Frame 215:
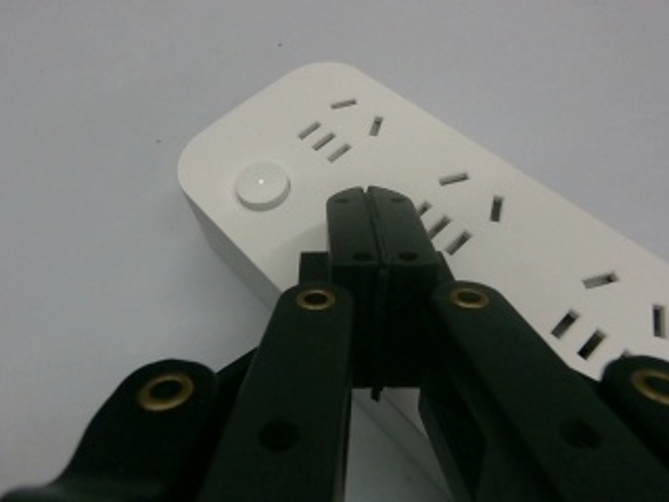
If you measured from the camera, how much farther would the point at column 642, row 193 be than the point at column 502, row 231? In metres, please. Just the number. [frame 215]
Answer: 0.040
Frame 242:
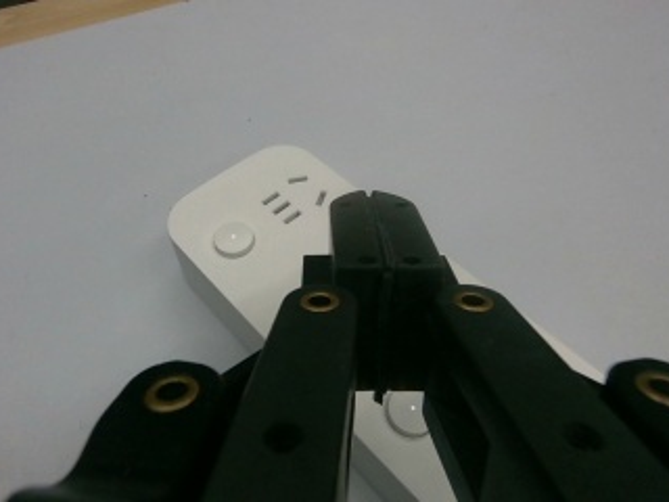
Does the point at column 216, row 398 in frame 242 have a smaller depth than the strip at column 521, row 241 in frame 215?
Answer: Yep.
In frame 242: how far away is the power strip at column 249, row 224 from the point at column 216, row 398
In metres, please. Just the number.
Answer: 0.112
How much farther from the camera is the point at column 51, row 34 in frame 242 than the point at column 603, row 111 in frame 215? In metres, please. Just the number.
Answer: 0.128
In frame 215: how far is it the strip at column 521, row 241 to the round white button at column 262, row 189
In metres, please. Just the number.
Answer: 0.066
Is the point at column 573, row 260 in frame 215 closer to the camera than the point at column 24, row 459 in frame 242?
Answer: Yep.
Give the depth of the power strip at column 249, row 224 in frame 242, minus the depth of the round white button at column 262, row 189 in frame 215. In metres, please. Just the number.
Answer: 0.048
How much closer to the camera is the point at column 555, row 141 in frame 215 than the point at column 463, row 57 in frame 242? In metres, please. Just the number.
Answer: 0.125
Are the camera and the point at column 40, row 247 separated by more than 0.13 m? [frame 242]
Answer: Yep.
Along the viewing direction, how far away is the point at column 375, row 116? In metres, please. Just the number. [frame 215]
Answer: 0.132
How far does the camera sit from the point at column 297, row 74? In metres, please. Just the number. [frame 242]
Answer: 0.273
